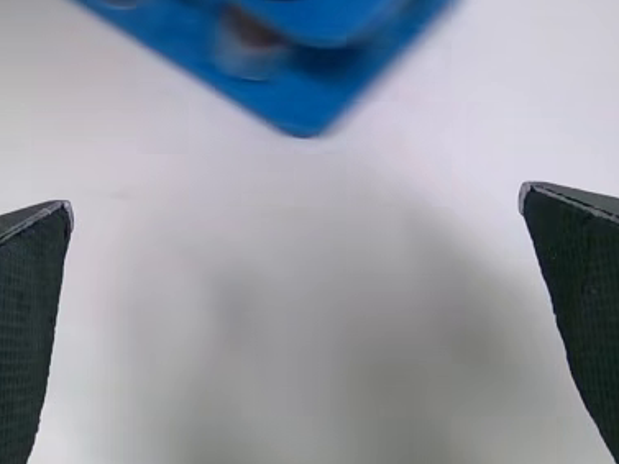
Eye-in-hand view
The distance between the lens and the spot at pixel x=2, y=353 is 7 centimeters.
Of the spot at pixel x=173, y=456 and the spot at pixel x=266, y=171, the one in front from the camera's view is the spot at pixel x=173, y=456.
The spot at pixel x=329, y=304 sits 19 centimeters from the camera.
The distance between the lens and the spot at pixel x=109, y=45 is 24 centimeters.
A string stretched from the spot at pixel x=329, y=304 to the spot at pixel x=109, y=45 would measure 13 centimeters.
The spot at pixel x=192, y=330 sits 18 centimeters from the camera.
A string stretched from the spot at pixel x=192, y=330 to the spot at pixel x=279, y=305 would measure 3 centimeters.
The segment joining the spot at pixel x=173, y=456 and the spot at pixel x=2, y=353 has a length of 10 centimeters.
